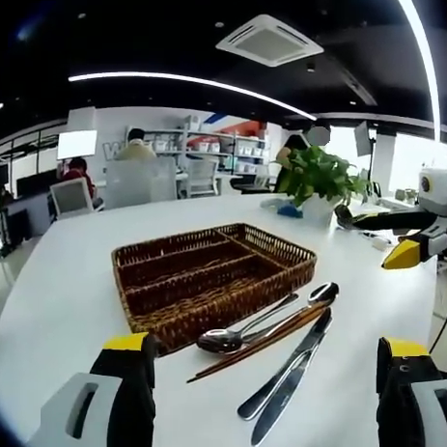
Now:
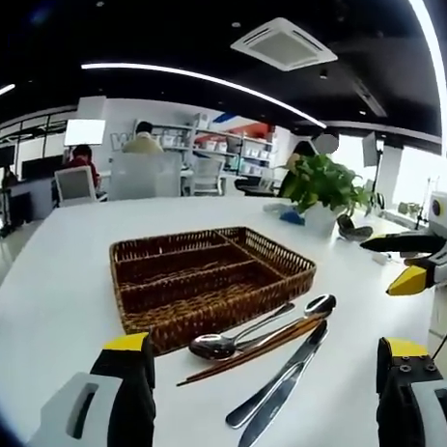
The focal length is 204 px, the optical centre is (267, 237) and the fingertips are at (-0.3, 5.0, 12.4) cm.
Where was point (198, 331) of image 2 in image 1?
[205, 326]
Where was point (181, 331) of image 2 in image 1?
[188, 327]
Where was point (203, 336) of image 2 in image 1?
[210, 331]
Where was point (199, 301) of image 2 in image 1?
[203, 298]
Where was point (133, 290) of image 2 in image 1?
[138, 292]
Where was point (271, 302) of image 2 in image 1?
[274, 294]
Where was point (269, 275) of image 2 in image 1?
[271, 267]
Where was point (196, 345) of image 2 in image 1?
[203, 339]
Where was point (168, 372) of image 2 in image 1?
[178, 369]
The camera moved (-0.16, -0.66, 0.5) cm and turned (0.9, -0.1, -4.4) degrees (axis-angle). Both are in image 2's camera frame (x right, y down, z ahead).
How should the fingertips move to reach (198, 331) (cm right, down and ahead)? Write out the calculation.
Same point in image 1: (205, 326)
Lens distortion: too large to triangulate
Depth: about 21.7 cm
Right of the camera: about -8.3 cm
Down from the camera: about 11.2 cm
Offset = (right, down, depth) - fingertips = (-8.3, 11.2, 21.7) - (-0.3, 5.0, 12.4) = (-8.0, 6.2, 9.3) cm
Would the fingertips close on that exact spot? no
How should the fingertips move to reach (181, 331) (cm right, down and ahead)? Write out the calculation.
Same point in image 1: (188, 327)
Lens distortion: too large to triangulate
Depth: about 19.8 cm
Right of the camera: about -9.7 cm
Down from the camera: about 10.6 cm
Offset = (right, down, depth) - fingertips = (-9.7, 10.6, 19.8) - (-0.3, 5.0, 12.4) = (-9.4, 5.6, 7.4) cm
Would the fingertips close on that exact spot? no
